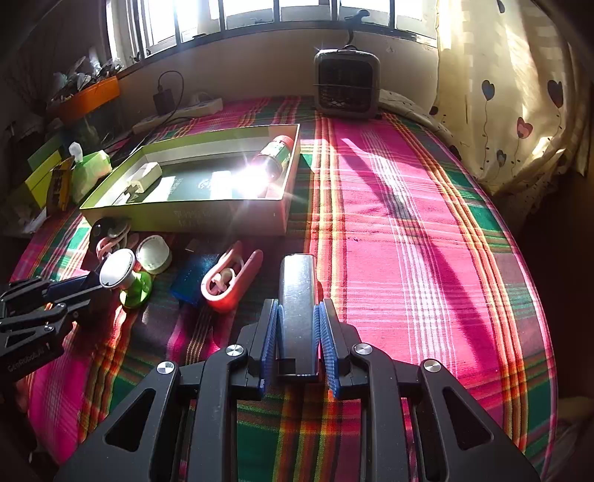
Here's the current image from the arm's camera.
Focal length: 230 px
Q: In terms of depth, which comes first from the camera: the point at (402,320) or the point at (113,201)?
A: the point at (402,320)
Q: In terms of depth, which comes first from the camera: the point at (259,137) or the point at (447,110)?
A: the point at (259,137)
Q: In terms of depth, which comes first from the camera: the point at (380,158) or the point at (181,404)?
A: the point at (181,404)
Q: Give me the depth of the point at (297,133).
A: 8.6 inches
